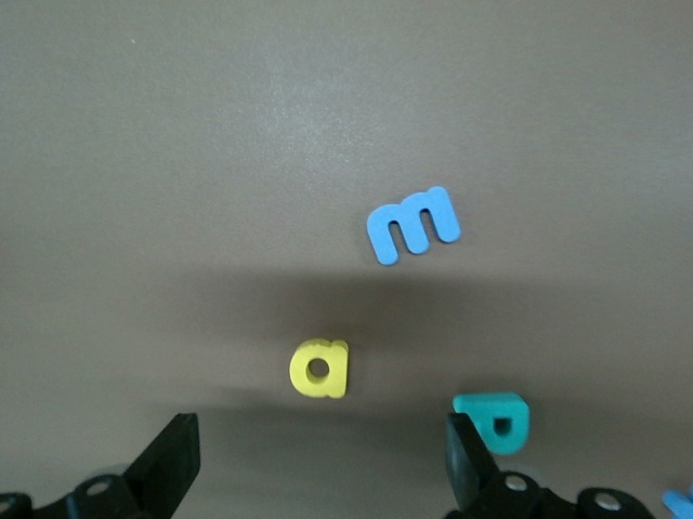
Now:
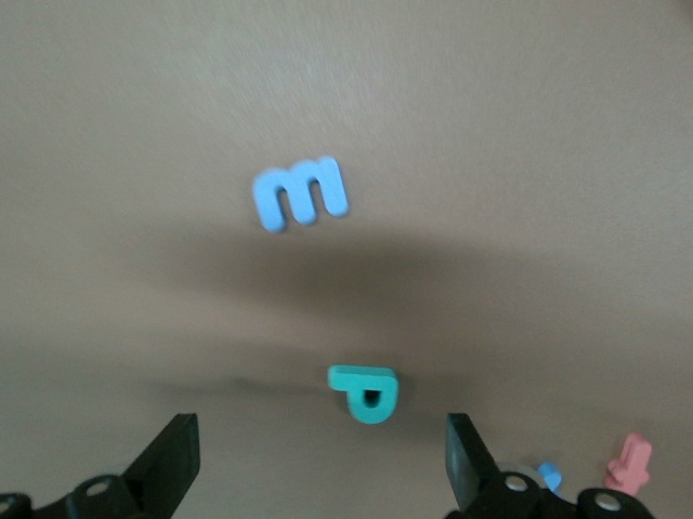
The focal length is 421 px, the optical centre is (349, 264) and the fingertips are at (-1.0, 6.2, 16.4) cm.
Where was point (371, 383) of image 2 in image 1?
[500, 410]
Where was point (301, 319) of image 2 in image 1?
[419, 351]
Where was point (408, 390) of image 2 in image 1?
[539, 416]
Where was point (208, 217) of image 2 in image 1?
[321, 258]
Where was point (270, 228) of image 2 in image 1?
[384, 261]
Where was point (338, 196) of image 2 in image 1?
[450, 223]
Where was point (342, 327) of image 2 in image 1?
[463, 355]
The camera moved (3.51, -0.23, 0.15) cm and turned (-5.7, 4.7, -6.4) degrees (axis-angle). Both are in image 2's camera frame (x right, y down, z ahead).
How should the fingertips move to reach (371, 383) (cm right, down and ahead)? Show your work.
Same point in image 1: (500, 410)
Lens distortion: small
Corrected for the turn = (500, 410) rotated by (5.7, -4.7, 6.4) degrees = (444, 375)
Disparity in x = 444 − 371 = 73 px
Pixels from centre = 444 − 349 = 95 px
Depth = (focal length × move right − pixels from centre × move ahead) ÷ disparity = (421 × 3.51 − 95 × 0.15) ÷ 73 = (1477.71 − 14.25) ÷ 73 = 1463.46 ÷ 73 = 20.0 cm
Right of the camera = (x − centre x) × depth ÷ focal length = (371 − 349) × 20.0 ÷ 421 = 1.0 cm
Down from the camera = (y − centre y) × depth ÷ focal length = (383 − 264) × 20.0 ÷ 421 = 5.7 cm
Offset = (right, down, depth) − fingertips = (1.0, 5.7, 20.0) − (-1.0, 6.2, 16.4) = (2.0, -0.5, 3.6) cm
Between the fingers? no
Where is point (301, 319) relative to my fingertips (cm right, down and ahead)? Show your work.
Same point in image 1: (419, 351)
Lens distortion: small
Corrected for the turn = (419, 351) rotated by (5.7, -4.7, 6.4) degrees = (376, 313)
Disparity in x = 376 − 301 = 75 px
Pixels from centre = 376 − 349 = 27 px
Depth = (focal length × move right − pixels from centre × move ahead) ÷ disparity = (421 × 3.51 − 27 × 0.15) ÷ 75 = (1477.71 − 4.05) ÷ 75 = 1473.66 ÷ 75 = 19.6 cm
Right of the camera = (x − centre x) × depth ÷ focal length = (301 − 349) × 19.6 ÷ 421 = -2.2 cm
Down from the camera = (y − centre y) × depth ÷ focal length = (319 − 264) × 19.6 ÷ 421 = 2.6 cm
Offset = (right, down, depth) − fingertips = (-2.2, 2.6, 19.6) − (-1.0, 6.2, 16.4) = (-1.2, -3.6, 3.2) cm
Between the fingers? no
